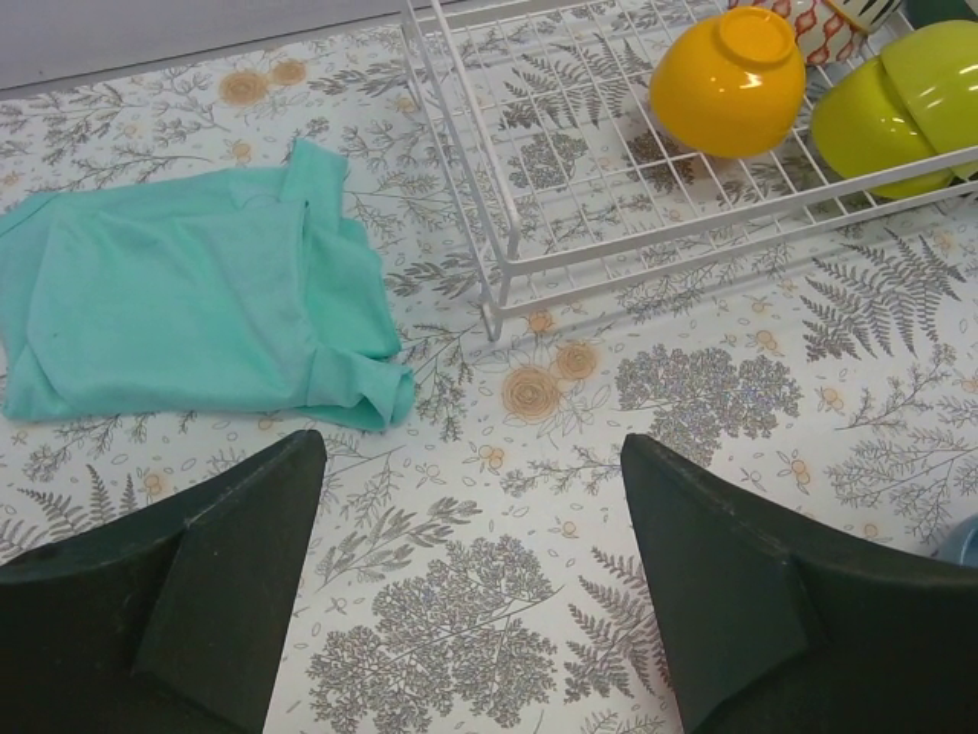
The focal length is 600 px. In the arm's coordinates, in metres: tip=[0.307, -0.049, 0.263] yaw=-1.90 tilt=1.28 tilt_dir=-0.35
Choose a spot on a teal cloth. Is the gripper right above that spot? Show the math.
Teal cloth: at (182, 297)
Going straight down, the gripper lands at: (454, 556)
Offset right in the image ≈ -0.189 m
Offset up in the image ≈ 0.164 m
Image right, in the arm's axes = (cos(yaw), sin(yaw)) = (cos(-1.90), sin(-1.90)) = (-0.323, -0.946)
Image up, in the arm's axes = (-sin(yaw), cos(yaw)) = (0.946, -0.323)
Move = offset right × image right + offset up × image up = -0.189 × (-0.323, -0.946) + 0.164 × (0.946, -0.323) = (0.216, 0.126) m
Goal = tip + move = (0.307, -0.049) + (0.216, 0.126) = (0.523, 0.077) m
Length of the move = √(0.216² + 0.126²) = 0.250 m
Lined up (within 0.02 m)? 0.250 ≥ 0.02, so no
